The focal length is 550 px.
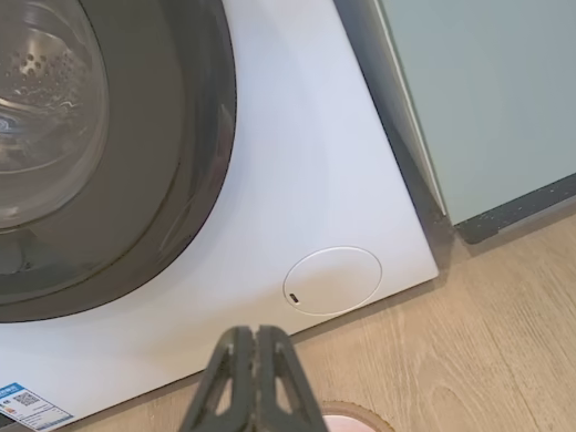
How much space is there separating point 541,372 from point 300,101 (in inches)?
14.12

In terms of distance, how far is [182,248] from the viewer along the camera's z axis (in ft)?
1.651

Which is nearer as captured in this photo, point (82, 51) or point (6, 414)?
point (82, 51)

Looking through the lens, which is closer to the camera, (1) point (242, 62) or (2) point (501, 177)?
(1) point (242, 62)

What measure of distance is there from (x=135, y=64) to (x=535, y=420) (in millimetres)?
478

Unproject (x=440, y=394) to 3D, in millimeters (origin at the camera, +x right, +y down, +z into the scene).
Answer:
(160, 190, 580)

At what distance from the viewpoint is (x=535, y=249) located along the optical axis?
650 millimetres

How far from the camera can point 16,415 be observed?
71.4 centimetres

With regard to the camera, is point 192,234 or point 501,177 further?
point 501,177

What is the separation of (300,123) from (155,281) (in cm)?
23.4

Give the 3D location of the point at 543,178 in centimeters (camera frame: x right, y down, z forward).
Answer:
(26.5, -3.8, 59.2)

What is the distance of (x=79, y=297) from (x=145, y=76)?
0.242m

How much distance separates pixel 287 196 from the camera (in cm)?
53.5

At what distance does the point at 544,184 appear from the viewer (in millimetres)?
599

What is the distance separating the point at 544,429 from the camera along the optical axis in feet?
1.689

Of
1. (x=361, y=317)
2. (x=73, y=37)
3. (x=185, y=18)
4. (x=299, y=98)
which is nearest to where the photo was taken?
(x=185, y=18)

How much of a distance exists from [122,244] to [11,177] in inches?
4.79

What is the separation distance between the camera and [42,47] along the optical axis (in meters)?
0.424

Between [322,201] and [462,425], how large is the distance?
26.5 centimetres

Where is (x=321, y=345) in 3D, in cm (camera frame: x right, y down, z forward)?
(4.1, 16.2, 68.0)

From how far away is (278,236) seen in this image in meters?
0.566

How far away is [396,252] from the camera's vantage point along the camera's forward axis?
61.0 centimetres

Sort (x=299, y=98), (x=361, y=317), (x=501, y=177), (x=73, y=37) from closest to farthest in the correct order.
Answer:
(x=73, y=37), (x=299, y=98), (x=501, y=177), (x=361, y=317)
